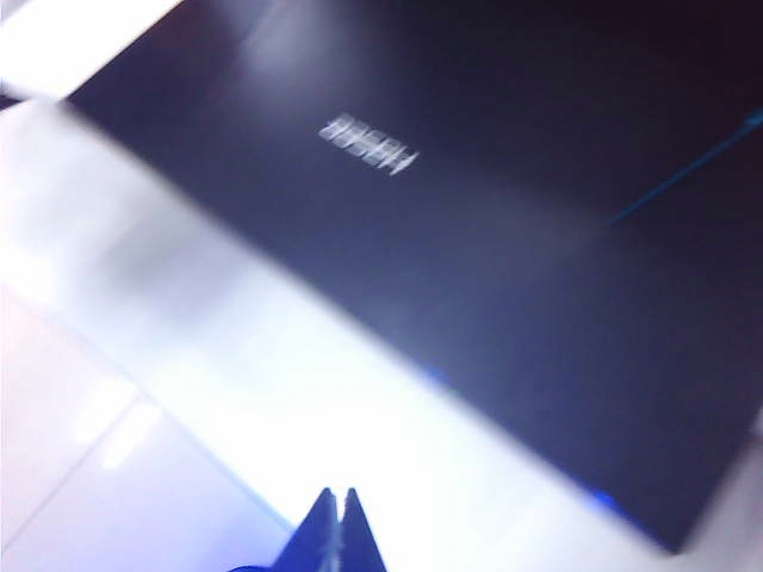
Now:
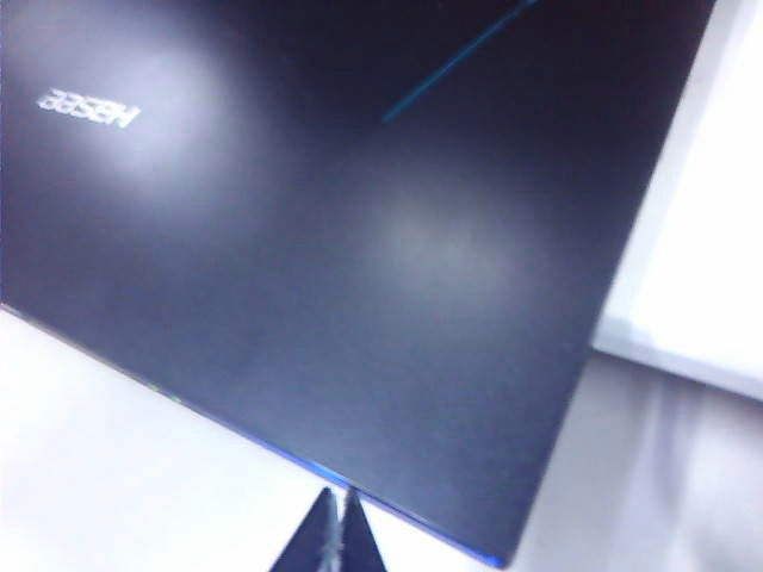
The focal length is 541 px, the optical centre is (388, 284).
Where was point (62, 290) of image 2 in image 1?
[374, 301]
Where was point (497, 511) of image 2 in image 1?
[672, 530]
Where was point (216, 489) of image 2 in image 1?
[421, 431]
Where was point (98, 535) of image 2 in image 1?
[337, 443]
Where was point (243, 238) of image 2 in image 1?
[504, 292]
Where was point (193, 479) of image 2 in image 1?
[405, 420]
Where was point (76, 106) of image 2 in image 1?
[362, 133]
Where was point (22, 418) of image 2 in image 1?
[276, 344]
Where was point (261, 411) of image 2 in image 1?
[520, 427]
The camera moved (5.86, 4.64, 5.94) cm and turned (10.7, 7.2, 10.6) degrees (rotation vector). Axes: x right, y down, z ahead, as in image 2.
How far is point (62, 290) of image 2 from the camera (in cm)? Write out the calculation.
In image 1: (374, 301)
Lens distortion: small
Corrected for the turn = (374, 301) rotated by (-10.7, -7.2, -10.6) degrees = (317, 413)
Parallax in x = 317 - 62 = 255 px
Pixels from centre = 317 - 388 = -71 px
Depth = (focal length * move right - pixels from centre * move ahead) / parallax = (541 * 5.86 - (-71) * 5.94) / 255 = (3170.26 - (-421.74)) / 255 = 3592 / 255 = 14.1 cm
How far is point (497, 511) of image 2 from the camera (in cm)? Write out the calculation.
In image 1: (672, 530)
Lens distortion: small
Corrected for the turn = (672, 530) rotated by (-10.7, -7.2, -10.6) degrees = (663, 588)
Parallax in x = 663 - 497 = 166 px
Pixels from centre = 663 - 388 = 275 px
Depth = (focal length * move right - pixels from centre * move ahead) / parallax = (541 * 5.86 - 275 * 5.94) / 166 = (3170.26 - 1633.5) / 166 = 1536.76 / 166 = 9.3 cm
